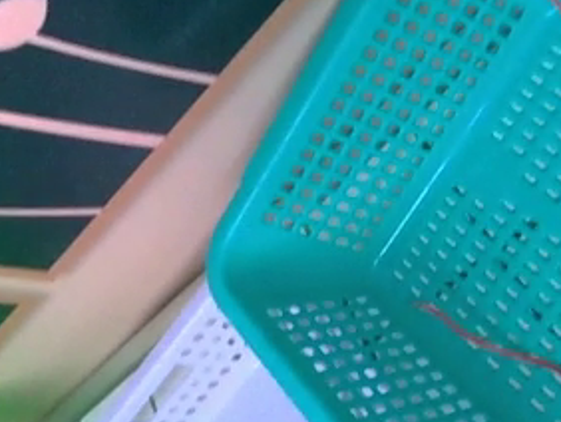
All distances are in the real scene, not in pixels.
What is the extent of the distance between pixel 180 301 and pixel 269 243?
0.216m

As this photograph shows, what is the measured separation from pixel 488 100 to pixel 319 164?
0.103m

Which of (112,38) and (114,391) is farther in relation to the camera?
(114,391)

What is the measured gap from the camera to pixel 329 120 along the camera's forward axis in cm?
43.3

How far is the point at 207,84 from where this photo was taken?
0.462 m

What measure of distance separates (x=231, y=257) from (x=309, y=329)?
5.8 centimetres

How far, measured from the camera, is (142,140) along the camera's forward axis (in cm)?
47.9

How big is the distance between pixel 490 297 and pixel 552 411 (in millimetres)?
65

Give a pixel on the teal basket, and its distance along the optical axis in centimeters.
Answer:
(349, 229), 48.3 centimeters

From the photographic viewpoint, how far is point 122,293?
616 mm

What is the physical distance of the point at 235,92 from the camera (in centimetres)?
47.8

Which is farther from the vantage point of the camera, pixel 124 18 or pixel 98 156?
pixel 98 156

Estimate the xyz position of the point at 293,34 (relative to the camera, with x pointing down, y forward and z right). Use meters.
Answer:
(-0.101, 0.458, 0.006)

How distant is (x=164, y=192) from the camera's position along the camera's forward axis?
0.529 meters

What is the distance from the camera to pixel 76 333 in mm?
642

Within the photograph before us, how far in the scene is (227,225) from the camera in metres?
0.447

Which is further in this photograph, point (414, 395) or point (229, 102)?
point (229, 102)

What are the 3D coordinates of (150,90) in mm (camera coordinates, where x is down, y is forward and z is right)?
(-69, 446, -75)
